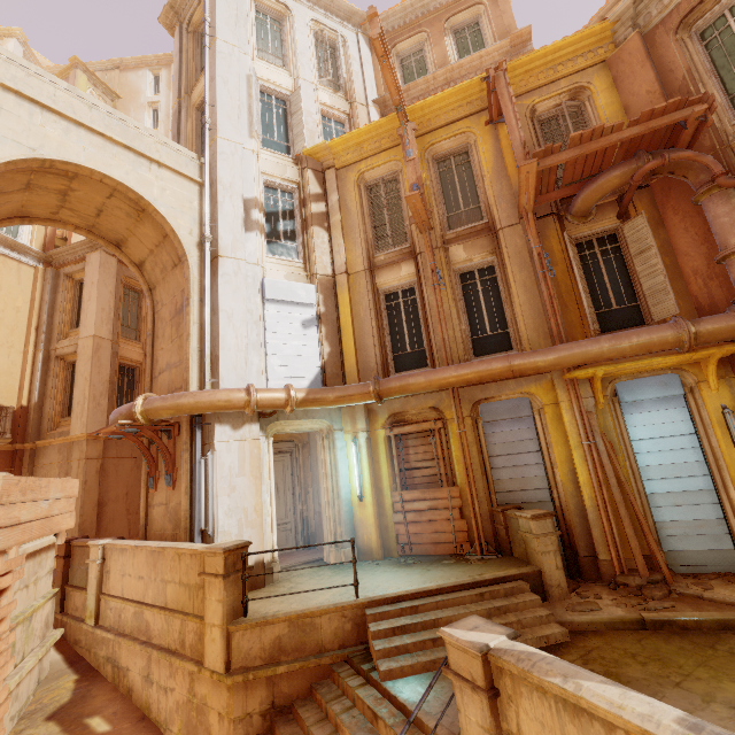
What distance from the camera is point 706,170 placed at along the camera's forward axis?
733cm

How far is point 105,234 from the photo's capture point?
33.4 ft

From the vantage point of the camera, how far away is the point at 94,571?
29.6 ft

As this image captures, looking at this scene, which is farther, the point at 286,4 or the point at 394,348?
the point at 286,4

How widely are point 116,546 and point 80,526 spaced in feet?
20.1

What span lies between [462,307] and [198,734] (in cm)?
1024

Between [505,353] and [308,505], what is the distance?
24.1 ft

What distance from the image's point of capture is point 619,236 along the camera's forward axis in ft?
30.1

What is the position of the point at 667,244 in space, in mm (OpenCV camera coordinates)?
(6882, -2829, 8422)

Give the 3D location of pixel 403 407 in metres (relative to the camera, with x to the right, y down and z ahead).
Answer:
(0.96, 1.05, 9.73)

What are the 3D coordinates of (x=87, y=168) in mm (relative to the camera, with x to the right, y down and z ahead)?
(-6177, -4401, 8117)

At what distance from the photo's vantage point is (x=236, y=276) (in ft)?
31.6

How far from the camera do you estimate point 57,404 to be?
15078 mm

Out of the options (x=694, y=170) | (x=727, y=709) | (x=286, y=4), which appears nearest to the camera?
(x=727, y=709)

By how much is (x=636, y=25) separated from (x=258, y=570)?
15.8 metres

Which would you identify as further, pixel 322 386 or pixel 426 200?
pixel 426 200

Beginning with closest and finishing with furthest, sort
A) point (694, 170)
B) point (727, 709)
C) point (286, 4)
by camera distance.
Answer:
point (727, 709), point (694, 170), point (286, 4)

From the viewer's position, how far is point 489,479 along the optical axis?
28.8ft

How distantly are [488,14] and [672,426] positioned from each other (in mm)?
15849

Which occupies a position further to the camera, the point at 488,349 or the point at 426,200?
the point at 426,200

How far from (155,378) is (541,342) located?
10.2 m

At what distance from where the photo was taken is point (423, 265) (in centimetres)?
1042

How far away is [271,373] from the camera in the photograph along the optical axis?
9484mm
